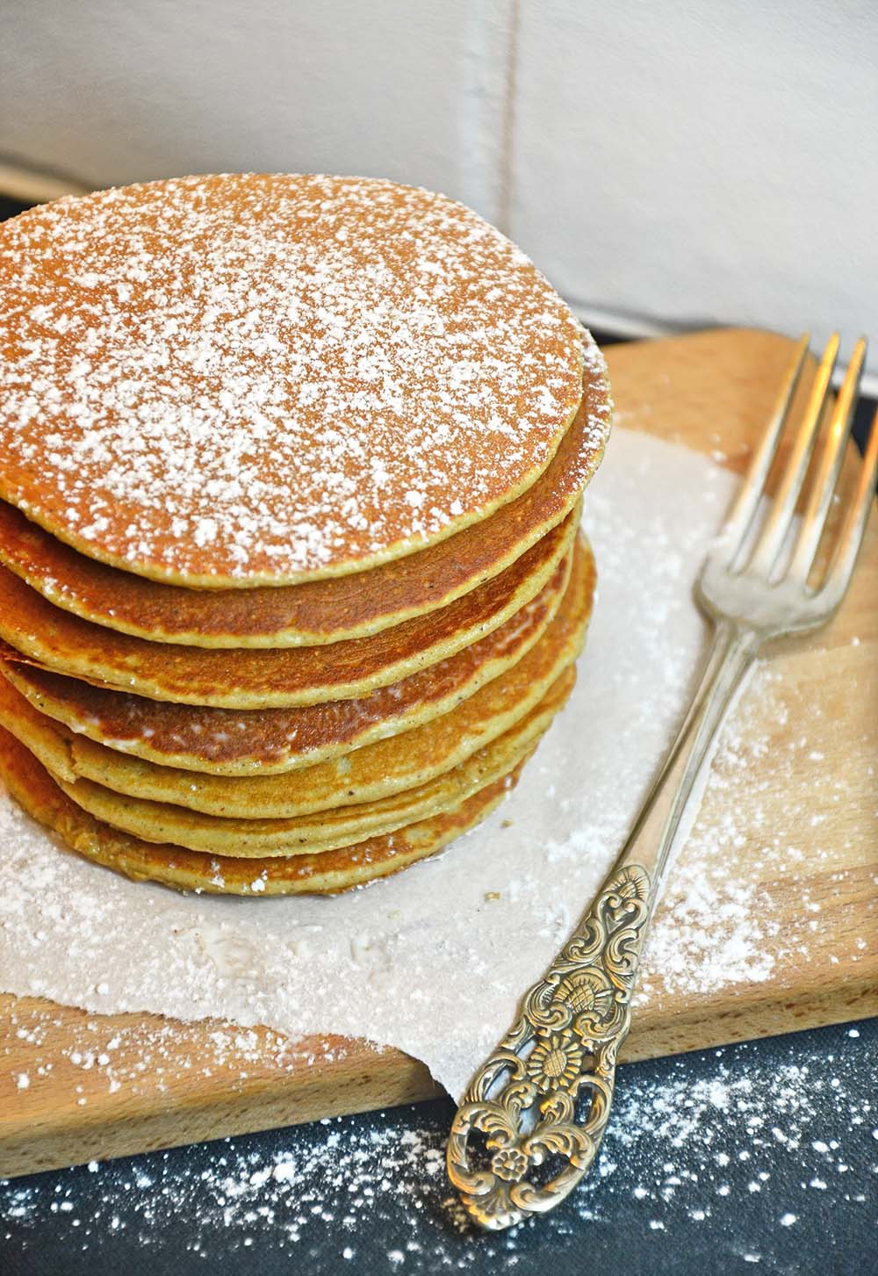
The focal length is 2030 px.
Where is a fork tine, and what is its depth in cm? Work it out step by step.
Location: (827, 467)
Endpoints: (799, 580), (863, 337)
Span in pixels = sqrt((863 - 799)^2 + (580 - 337)^2) = 251 px
Actual span ≈ 4.8 cm
Depth = focal length * actual span / span in pixels = 2030 * 4.8 / 251 = 38.8 cm
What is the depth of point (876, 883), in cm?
32.7
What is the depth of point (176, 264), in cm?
32.3
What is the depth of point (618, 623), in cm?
37.2
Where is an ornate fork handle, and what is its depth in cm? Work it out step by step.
Location: (585, 1002)
Endpoints: (483, 1227), (743, 630)
Span in pixels = sqrt((743 - 483)^2 + (1227 - 630)^2) = 651 px
Actual span ≈ 9.7 cm
Depth = focal length * actual span / span in pixels = 2030 * 9.7 / 651 = 30.2 cm
